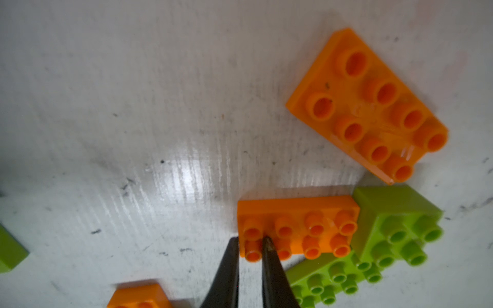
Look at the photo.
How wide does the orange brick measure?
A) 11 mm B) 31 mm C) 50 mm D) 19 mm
B)
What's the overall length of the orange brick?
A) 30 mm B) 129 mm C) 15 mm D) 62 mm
D)
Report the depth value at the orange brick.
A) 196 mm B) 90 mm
B)
